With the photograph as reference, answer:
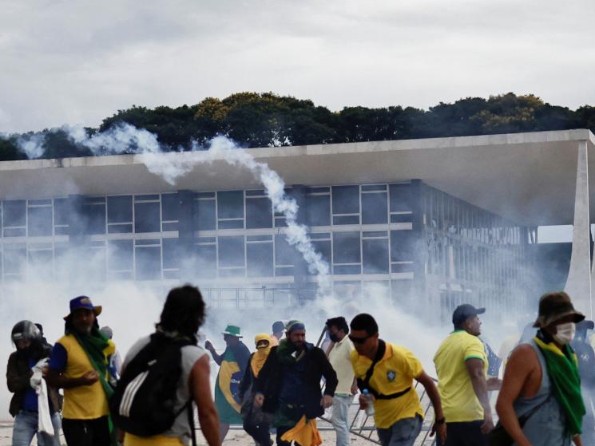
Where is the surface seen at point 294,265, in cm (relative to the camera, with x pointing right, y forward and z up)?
(-10, 3805, -137)

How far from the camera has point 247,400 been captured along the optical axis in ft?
43.6

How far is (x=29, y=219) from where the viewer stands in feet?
135

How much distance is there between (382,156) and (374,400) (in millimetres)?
27156

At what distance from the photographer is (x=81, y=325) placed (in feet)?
27.5

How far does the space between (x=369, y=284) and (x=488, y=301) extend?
10380 millimetres

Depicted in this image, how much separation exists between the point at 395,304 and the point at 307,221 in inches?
161

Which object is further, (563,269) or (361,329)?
(563,269)

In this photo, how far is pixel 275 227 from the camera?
3848 centimetres

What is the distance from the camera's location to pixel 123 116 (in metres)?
59.1

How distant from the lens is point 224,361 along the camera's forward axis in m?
15.2

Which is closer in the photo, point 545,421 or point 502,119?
point 545,421

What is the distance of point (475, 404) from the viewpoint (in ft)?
27.4

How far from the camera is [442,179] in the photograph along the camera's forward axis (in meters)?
38.6

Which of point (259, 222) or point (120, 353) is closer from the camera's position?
point (120, 353)

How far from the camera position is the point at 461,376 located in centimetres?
834

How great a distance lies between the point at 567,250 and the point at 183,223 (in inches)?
1031

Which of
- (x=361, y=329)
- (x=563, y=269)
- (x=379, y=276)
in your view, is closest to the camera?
(x=361, y=329)

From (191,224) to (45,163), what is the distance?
213 inches

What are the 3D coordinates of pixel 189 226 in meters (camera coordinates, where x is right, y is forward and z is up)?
(-3.60, 39.29, -0.11)

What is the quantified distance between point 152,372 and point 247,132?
57.1 m

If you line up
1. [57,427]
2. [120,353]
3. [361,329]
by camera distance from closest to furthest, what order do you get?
[361,329] → [57,427] → [120,353]

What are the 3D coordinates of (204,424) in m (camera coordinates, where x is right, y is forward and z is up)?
(-0.39, 4.95, -0.85)
